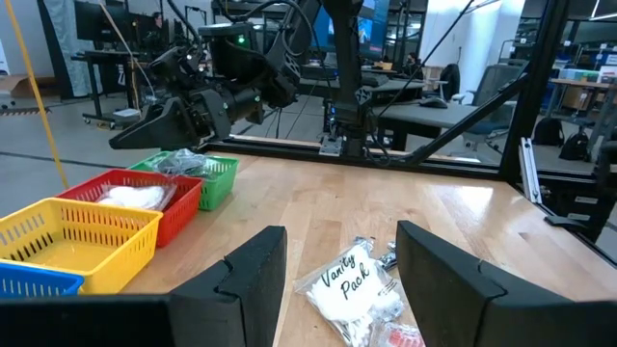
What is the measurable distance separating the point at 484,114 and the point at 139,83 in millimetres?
4657

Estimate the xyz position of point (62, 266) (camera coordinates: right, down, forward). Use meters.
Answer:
(-0.275, 0.099, 0.341)

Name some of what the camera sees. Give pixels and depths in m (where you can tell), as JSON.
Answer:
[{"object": "red bin", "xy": [135, 197], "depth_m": 0.394}, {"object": "green bin", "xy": [208, 177]}]

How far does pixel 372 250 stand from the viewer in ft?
1.383

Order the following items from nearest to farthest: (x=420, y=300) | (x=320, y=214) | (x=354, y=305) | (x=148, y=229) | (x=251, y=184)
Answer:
(x=420, y=300), (x=354, y=305), (x=148, y=229), (x=320, y=214), (x=251, y=184)

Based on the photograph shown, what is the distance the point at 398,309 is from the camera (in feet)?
0.973

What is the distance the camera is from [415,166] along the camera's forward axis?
2.414 feet

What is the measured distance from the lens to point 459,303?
0.068 m

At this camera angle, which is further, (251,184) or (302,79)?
(302,79)

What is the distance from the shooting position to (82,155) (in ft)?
10.013

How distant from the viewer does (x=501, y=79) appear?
3102 millimetres

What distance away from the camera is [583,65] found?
430.8 cm

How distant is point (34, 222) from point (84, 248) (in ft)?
0.189

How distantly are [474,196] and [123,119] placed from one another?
13.959ft

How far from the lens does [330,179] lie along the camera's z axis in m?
0.656

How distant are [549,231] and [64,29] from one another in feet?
20.581

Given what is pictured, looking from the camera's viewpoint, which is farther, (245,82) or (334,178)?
(334,178)

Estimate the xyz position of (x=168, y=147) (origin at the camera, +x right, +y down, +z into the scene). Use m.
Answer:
(-0.166, -0.034, 0.362)
